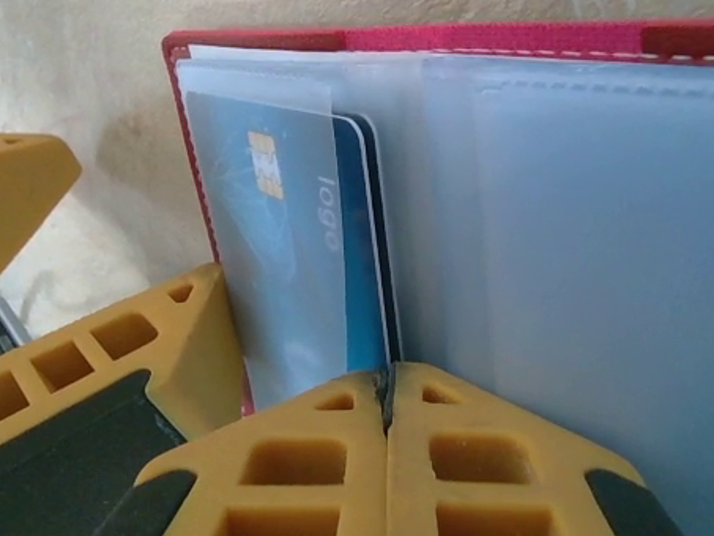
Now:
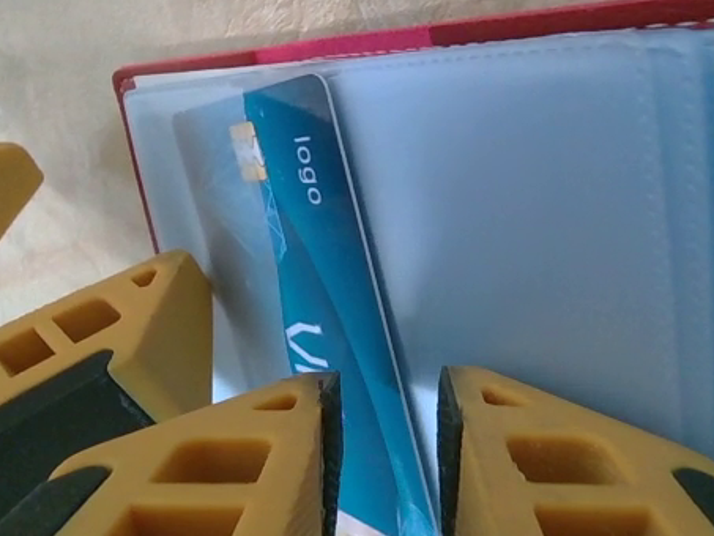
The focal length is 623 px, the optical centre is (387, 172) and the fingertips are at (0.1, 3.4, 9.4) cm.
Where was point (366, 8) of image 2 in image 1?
[582, 1]
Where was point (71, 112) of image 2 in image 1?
[116, 61]
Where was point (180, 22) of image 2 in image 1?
out of view
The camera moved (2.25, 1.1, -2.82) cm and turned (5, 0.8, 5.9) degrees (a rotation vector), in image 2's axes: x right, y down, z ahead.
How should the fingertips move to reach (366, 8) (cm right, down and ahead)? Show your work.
Match in image 1: (582, 1)
Lens distortion: small
With the camera's turn undone = (582, 1) rotated by (-5, -0.8, -5.9) degrees = (553, 41)
Parallax in x = 553 - 366 = 187 px
Pixels from centre = 553 - 387 = 166 px
Depth = (focal length × move right - pixels from centre × move ahead) / parallax = (623 × 2.25 - 166 × (-2.82)) / 187 = (1401.75 - (-468.12)) / 187 = 1869.87 / 187 = 10.0 cm
Right of the camera = (x - centre x) × depth / focal length = (366 - 387) × 10.0 / 623 = -0.3 cm
Down from the camera = (y - centre y) × depth / focal length = (8 - 172) × 10.0 / 623 = -2.6 cm
From the fingertips = (right, down, depth) - fingertips = (-0.3, -2.6, 10.0) - (0.1, 3.4, 9.4) = (-0.4, -6.0, 0.6) cm
Between the fingers? no
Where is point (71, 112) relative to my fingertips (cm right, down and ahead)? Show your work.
Match in image 1: (116, 61)
Lens distortion: small
With the camera's turn undone = (116, 61) rotated by (-5, -0.8, -5.9) degrees = (101, 144)
Parallax in y = 144 - 112 = 32 px
Pixels from centre = 144 - 172 = -28 px
Depth = (focal length × move down - pixels from centre × move ahead) / parallax = (623 × 1.1 - (-28) × (-2.82)) / 32 = (685.3 - 78.96) / 32 = 606.34 / 32 = 18.9 cm
Right of the camera = (x - centre x) × depth / focal length = (71 - 387) × 18.9 / 623 = -9.6 cm
Down from the camera = (y - centre y) × depth / focal length = (112 - 172) × 18.9 / 623 = -1.8 cm
From the fingertips = (right, down, depth) - fingertips = (-9.6, -1.8, 18.9) - (0.1, 3.4, 9.4) = (-9.7, -5.2, 9.5) cm
Between the fingers? no
